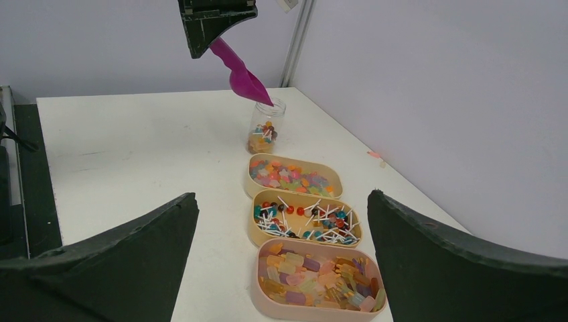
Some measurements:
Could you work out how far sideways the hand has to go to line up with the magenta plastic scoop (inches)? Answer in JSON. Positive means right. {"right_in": -2.5}
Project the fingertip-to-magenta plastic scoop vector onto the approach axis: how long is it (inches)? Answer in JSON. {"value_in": 13.4}
